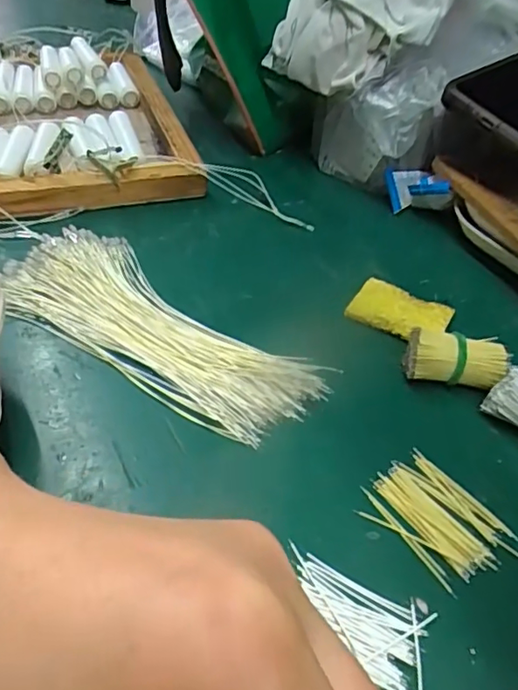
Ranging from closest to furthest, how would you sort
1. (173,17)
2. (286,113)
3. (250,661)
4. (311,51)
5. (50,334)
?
(250,661)
(50,334)
(311,51)
(286,113)
(173,17)

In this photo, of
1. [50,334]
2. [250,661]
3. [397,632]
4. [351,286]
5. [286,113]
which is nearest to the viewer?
[250,661]

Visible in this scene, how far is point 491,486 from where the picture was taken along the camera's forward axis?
0.250 metres

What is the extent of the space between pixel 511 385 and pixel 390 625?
4.92 inches

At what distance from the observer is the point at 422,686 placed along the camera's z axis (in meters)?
0.189

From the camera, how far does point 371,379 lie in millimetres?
292

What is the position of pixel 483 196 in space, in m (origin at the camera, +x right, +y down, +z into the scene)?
(0.148, -0.098, 0.372)

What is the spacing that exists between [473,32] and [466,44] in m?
0.017

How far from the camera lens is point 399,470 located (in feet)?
0.820

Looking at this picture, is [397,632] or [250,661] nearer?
[250,661]

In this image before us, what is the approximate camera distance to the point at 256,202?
1.334 ft

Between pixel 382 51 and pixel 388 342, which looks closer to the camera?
pixel 388 342

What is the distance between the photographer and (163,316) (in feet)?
1.001

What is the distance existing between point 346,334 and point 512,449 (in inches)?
3.97

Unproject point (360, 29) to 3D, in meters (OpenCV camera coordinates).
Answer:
(0.068, -0.212, 0.373)

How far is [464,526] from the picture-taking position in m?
0.234

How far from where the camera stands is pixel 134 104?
524 millimetres

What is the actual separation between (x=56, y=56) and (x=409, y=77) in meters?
0.370

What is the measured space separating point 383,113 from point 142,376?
24.9cm

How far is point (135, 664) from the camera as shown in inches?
3.32

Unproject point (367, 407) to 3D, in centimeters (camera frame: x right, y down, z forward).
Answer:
(5.3, 3.1, 27.6)

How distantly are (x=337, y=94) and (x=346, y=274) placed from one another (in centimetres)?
14.6

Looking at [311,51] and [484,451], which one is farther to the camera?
[311,51]
